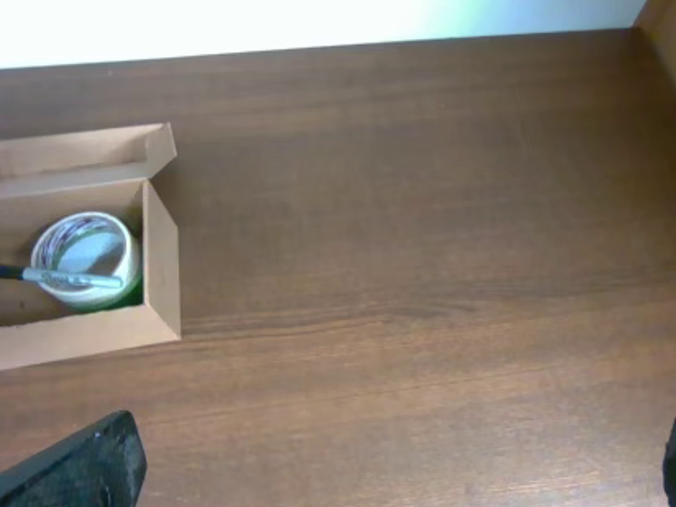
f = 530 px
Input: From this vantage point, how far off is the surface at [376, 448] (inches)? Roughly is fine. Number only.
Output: 20
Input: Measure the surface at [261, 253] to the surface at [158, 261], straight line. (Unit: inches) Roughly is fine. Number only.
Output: 5
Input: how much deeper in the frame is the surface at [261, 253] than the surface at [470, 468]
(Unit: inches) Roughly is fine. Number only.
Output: 4
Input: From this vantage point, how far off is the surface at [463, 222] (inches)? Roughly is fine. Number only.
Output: 25
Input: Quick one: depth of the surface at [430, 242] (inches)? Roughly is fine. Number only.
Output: 24
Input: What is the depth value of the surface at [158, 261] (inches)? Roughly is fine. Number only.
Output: 21
